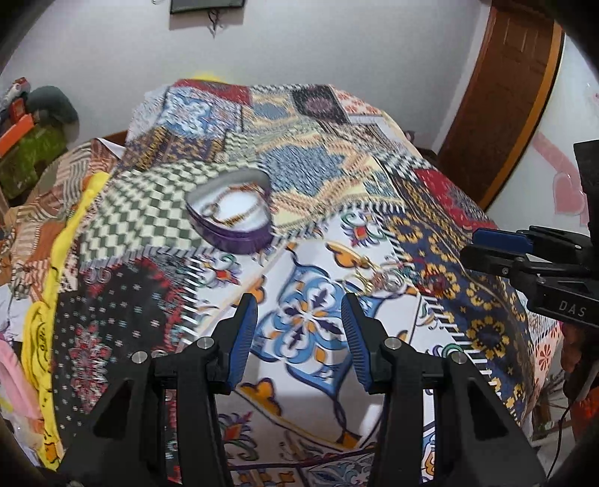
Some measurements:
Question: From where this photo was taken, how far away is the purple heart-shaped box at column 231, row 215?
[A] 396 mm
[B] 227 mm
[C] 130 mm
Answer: B

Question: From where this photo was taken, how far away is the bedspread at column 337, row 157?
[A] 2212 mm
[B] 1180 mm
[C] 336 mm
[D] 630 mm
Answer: C

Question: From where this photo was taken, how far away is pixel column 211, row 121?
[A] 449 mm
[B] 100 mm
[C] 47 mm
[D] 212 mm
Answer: A

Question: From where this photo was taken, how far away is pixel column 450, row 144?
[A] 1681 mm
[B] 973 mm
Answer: A

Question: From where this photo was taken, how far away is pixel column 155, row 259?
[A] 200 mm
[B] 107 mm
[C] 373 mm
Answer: A

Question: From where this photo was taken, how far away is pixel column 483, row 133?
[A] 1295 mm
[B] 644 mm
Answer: A

